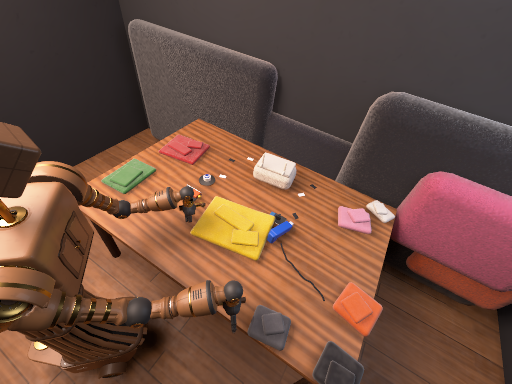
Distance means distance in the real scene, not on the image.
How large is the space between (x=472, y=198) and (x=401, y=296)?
1115mm

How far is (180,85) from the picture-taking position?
94.98 inches

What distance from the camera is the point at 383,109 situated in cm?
154.2

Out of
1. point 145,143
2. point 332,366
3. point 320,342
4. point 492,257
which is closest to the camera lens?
point 332,366

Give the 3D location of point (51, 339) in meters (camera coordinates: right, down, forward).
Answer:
(-0.962, 0.694, 1.158)

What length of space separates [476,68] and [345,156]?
0.901 metres

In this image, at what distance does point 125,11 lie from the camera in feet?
8.067

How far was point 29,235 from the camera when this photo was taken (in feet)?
2.335

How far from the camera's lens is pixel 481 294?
5.927ft

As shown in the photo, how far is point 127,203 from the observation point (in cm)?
128.7

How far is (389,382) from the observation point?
1.702m

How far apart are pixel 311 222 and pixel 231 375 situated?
1.145 metres

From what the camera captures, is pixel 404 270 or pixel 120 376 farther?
pixel 404 270

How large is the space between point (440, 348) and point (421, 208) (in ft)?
3.821

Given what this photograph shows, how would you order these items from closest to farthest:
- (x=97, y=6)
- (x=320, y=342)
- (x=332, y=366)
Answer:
1. (x=332, y=366)
2. (x=320, y=342)
3. (x=97, y=6)

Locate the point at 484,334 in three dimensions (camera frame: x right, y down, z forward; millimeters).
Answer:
(1854, 1156, 1998)

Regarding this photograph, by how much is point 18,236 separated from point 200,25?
2.108m

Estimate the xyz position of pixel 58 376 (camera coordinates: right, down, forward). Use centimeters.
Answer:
(-123.0, 114.9, 153.4)

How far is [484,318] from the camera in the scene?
209.0 cm

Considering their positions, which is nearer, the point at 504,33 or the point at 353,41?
the point at 504,33

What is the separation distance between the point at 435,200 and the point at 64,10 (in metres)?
3.245

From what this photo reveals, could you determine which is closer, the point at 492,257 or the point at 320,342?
the point at 320,342

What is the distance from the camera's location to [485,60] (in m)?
1.336
